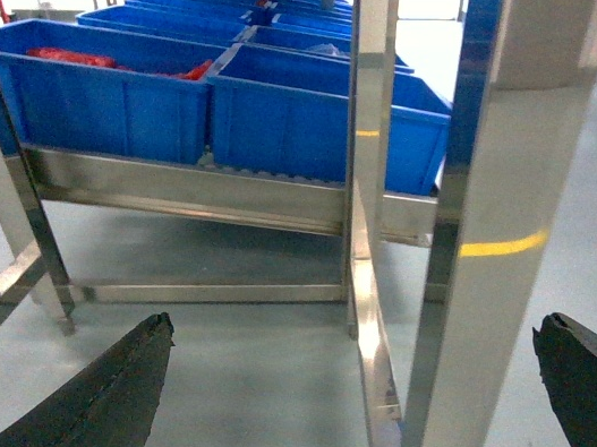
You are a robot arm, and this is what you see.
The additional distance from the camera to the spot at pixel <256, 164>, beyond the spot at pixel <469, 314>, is 27.2 in.
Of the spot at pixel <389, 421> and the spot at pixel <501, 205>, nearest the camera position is the spot at pixel <501, 205>.
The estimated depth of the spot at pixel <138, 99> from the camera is 32.3 in.
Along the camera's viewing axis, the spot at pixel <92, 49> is 43.0 in out.
